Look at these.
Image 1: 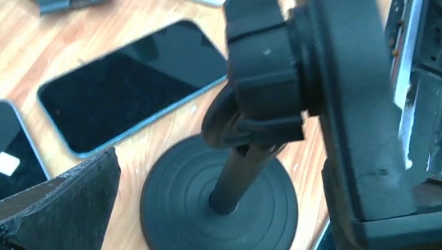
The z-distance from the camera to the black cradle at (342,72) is 6.1 cm.
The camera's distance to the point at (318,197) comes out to 27.4 cm.
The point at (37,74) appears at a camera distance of 28.7 cm.
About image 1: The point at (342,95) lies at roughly 6.2 cm from the camera.
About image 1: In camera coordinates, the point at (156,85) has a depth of 28.9 cm.
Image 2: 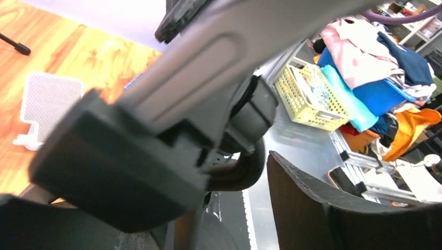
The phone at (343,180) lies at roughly 61.5 cm from the camera.
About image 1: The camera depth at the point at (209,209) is 24.8 cm.
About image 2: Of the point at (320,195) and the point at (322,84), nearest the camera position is the point at (320,195).
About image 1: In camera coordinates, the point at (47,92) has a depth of 27.2 cm.
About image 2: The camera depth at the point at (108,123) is 4.2 cm.
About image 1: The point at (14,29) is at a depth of 30.2 cm.
